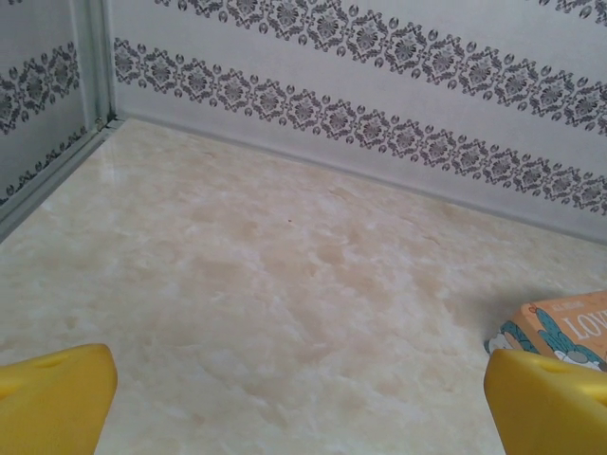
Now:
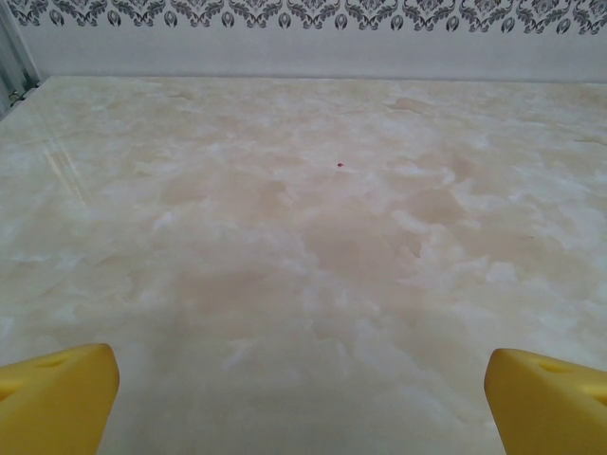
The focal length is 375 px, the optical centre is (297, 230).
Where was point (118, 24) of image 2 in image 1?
[179, 96]
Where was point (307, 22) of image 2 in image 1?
[296, 125]
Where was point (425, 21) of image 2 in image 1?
[366, 143]
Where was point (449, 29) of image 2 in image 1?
[380, 151]
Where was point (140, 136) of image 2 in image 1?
[183, 176]
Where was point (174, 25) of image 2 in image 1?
[214, 106]
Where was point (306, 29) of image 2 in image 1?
[295, 129]
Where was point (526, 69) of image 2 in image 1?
[424, 185]
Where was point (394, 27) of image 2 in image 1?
[347, 142]
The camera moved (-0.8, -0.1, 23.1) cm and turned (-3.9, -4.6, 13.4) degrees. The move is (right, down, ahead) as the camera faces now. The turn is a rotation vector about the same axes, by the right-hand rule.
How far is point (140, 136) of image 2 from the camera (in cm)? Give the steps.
Same point in image 1: (183, 176)
Lens distortion: small
Without the rotation = (183, 176) rotated by (3.9, 4.6, -13.4) degrees = (202, 176)
Shift in x = 202 - 140 = 62 px
Pixels from centre = 202 - 297 = -95 px
Depth = (focal length * move right - pixels from centre * move ahead) / shift = (375 * (-0.8) - (-95) * 23.1) / 62 = (-300 - (-2194.5)) / 62 = 1894.5 / 62 = 30.6 cm
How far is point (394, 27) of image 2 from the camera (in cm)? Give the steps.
Same point in image 1: (347, 142)
Lens distortion: small
Without the rotation = (347, 142) rotated by (3.9, 4.6, -13.4) degrees = (353, 100)
Shift in y = 100 - 27 = 73 px
Pixels from centre = 100 - 230 = -130 px
Depth = (focal length * move down - pixels from centre * move ahead) / shift = (375 * (-0.1) - (-130) * 23.1) / 73 = (-37.5 - (-3003)) / 73 = 2965.5 / 73 = 40.6 cm
